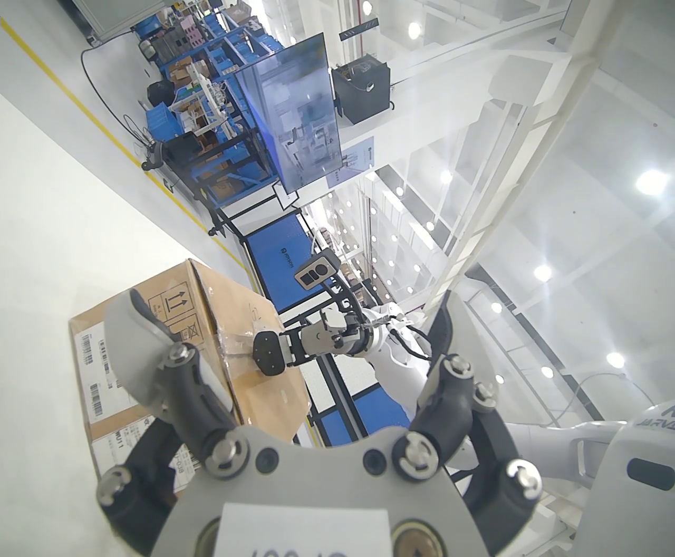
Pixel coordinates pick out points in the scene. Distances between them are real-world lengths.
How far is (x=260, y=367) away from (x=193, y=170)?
312.8 centimetres

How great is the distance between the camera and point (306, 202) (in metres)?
3.935

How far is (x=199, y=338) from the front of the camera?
243 millimetres

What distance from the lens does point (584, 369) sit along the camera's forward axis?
3.853 metres

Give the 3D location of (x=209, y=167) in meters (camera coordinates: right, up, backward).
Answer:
(-1.332, 1.349, -2.909)

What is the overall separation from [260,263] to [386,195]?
11.031ft

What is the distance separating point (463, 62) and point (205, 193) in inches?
150.26

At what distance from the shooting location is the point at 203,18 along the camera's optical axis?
12.389 feet

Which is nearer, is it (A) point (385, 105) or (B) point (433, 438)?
(B) point (433, 438)

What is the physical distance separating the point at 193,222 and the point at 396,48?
4.329 meters

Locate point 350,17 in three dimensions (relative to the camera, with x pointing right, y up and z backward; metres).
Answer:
(0.465, 4.348, -3.845)

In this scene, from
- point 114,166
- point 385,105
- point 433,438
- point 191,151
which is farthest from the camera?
point 385,105

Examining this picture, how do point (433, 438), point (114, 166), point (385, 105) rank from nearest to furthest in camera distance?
point (433, 438), point (114, 166), point (385, 105)

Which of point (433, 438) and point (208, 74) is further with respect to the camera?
point (208, 74)

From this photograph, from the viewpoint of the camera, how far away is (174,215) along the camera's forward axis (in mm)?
2277

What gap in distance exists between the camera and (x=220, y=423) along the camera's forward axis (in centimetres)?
7.0

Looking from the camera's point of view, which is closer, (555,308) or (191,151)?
(191,151)

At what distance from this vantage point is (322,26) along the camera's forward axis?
4.196 metres

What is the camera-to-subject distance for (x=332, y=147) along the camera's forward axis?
2838 mm

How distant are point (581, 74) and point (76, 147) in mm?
5779

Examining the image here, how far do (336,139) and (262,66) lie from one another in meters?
1.059

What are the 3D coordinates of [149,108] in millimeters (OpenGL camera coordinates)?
(-2120, 2138, -2923)

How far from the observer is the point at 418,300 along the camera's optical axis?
602.9cm
